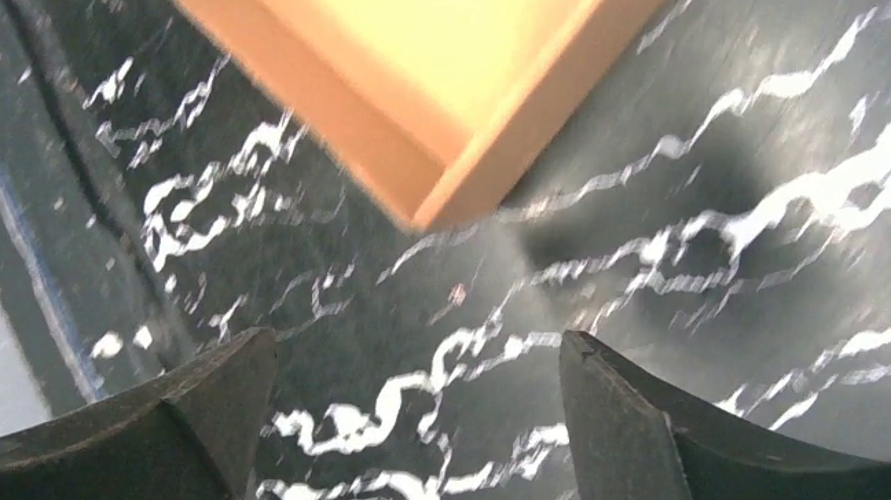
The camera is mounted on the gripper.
Would you say the box seen at column 432, row 43 is less than 30 centimeters from the gripper's fingertips? Yes or no?
=> Yes.
